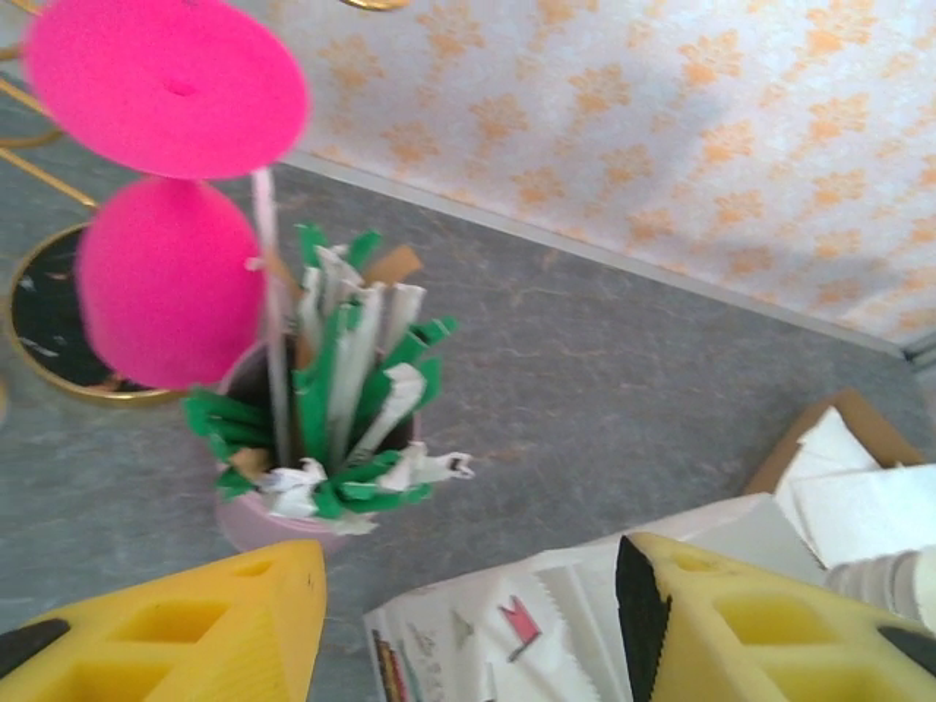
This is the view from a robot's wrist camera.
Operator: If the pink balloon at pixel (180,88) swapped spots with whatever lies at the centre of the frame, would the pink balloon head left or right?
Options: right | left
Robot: right
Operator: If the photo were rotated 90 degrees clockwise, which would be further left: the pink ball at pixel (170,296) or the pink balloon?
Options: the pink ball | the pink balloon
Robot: the pink ball
